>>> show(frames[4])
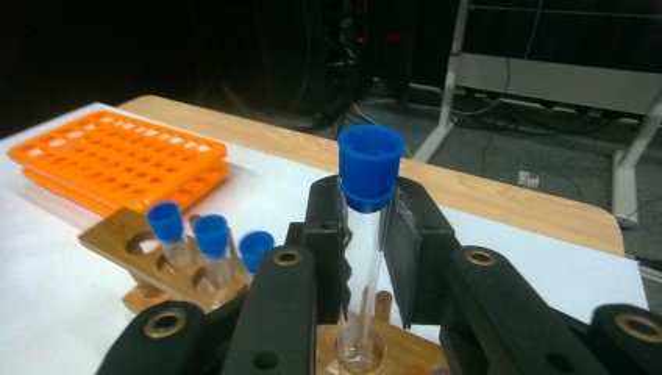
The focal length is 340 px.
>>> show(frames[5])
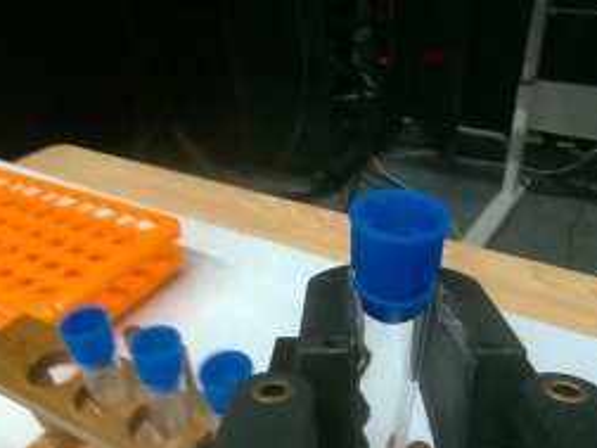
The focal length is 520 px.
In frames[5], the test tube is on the left.
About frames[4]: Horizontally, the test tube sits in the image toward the left.
